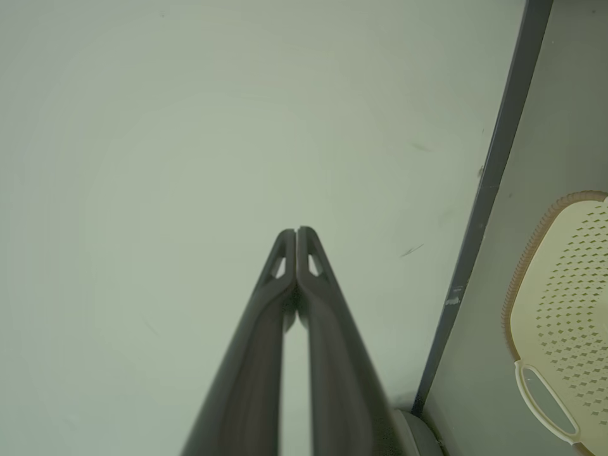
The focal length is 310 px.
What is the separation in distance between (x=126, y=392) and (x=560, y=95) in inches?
46.77

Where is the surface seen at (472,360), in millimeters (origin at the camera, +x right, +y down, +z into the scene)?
(448, 355, 856)

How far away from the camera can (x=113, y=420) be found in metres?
0.93

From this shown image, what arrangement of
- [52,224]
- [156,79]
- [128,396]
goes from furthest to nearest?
[128,396] > [52,224] > [156,79]

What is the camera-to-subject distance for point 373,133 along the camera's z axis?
0.55 meters

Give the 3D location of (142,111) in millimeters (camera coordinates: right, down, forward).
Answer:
(-243, -177, 456)

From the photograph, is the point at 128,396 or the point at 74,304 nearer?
the point at 74,304

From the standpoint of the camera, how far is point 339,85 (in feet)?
1.62

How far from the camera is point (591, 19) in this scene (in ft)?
1.40

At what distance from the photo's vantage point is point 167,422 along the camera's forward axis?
3.260 feet

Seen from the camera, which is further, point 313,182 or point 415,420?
point 415,420

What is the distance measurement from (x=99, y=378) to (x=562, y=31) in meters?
1.21

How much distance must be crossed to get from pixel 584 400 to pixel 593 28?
50.1 cm

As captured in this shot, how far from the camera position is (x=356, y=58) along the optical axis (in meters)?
0.47

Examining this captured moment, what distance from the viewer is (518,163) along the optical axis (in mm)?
605

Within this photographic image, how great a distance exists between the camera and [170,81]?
17.33 inches

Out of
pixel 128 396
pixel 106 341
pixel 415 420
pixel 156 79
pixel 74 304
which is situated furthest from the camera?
pixel 415 420

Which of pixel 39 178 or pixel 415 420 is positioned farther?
pixel 415 420

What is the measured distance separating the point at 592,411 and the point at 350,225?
0.45m

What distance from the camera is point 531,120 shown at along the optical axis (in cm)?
55.8

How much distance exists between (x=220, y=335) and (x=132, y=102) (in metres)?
0.58

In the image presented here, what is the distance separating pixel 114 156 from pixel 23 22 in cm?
20.4

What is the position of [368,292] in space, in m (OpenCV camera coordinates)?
(0.164, 0.164, 0.803)
